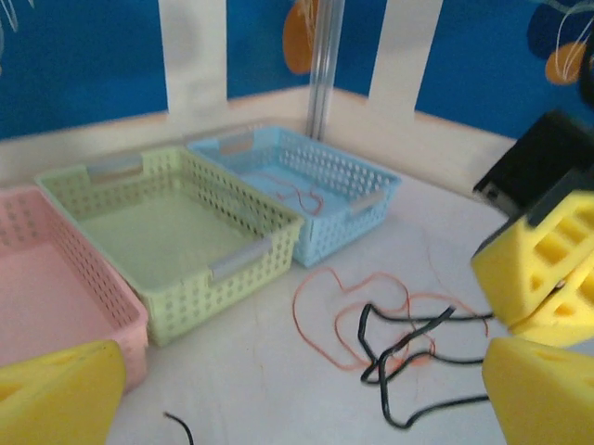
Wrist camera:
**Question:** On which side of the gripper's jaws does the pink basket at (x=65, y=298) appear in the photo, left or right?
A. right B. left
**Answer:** B. left

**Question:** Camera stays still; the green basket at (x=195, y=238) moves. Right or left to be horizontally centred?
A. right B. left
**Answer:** A. right

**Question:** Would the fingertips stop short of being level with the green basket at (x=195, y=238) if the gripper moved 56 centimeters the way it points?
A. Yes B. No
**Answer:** B. No

